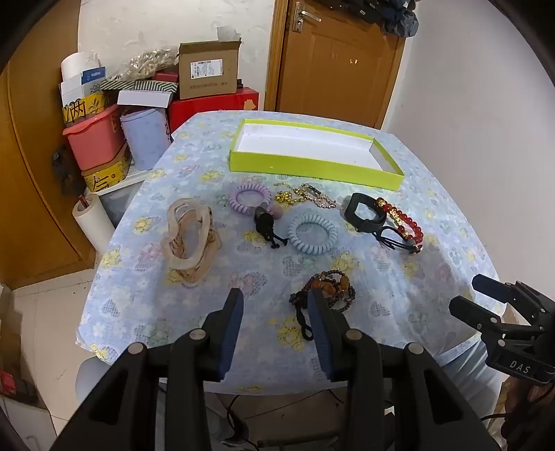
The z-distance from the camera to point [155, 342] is 136 mm.
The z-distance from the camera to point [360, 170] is 287 mm.
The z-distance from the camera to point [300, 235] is 227 mm.
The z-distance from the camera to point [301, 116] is 508 mm.
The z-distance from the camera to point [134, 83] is 488 mm.
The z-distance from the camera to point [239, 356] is 140 mm.
